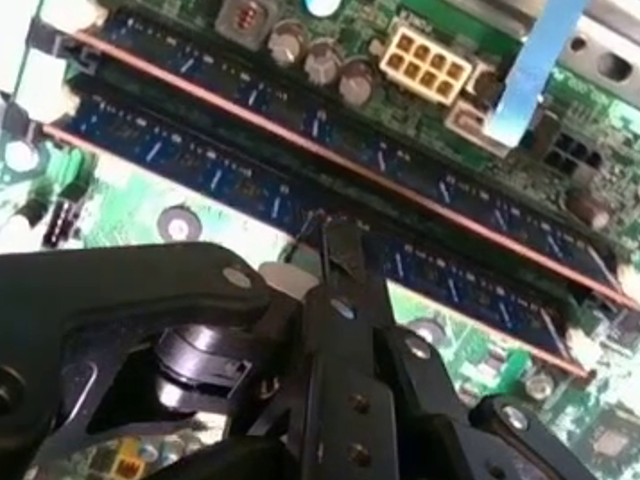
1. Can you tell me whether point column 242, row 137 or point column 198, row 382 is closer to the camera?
point column 198, row 382
